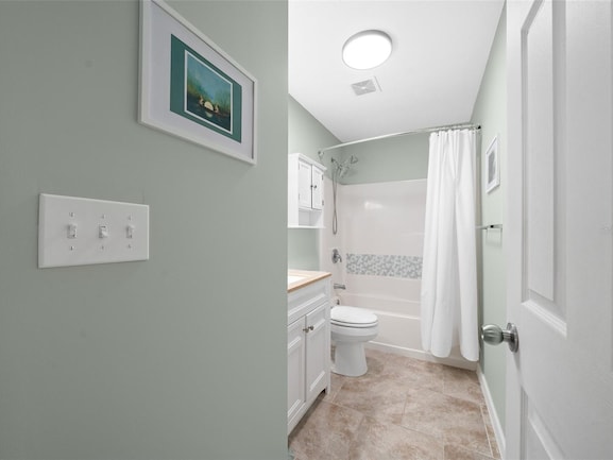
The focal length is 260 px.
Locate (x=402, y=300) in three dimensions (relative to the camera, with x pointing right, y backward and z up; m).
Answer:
(1.11, -3.12, -0.82)

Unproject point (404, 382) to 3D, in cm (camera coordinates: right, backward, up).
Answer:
(78, -215, -123)

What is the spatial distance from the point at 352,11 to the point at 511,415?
71.6 inches

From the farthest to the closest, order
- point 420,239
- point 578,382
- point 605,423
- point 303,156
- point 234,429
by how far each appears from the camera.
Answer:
1. point 420,239
2. point 303,156
3. point 234,429
4. point 578,382
5. point 605,423

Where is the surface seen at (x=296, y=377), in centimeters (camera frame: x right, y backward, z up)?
(-6, -154, -86)

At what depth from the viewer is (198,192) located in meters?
0.71

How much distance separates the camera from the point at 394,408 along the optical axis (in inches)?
71.2

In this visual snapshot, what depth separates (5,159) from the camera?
40 cm

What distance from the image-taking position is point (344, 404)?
1.84 m

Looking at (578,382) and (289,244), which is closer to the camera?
(578,382)

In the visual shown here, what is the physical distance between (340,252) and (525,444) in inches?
108

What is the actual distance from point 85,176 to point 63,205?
0.07 metres

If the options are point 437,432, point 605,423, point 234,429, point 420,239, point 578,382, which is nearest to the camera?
point 605,423

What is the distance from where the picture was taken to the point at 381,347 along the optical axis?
2.80m

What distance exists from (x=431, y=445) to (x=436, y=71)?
240cm

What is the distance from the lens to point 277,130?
1014 mm

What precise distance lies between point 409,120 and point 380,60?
3.85 ft

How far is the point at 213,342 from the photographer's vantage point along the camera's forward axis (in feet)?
2.49

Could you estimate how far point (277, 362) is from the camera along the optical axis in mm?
1042

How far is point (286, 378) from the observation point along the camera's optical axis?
3.60 ft

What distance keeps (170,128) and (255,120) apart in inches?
12.9

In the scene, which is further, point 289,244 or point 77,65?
point 289,244
